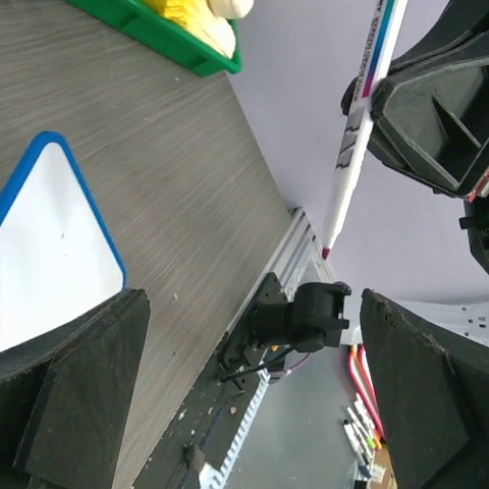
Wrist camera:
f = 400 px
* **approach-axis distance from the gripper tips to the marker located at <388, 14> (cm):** 7.0
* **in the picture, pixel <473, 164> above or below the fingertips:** above
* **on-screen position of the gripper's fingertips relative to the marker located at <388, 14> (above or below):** below
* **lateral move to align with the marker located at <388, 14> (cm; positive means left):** -4.8
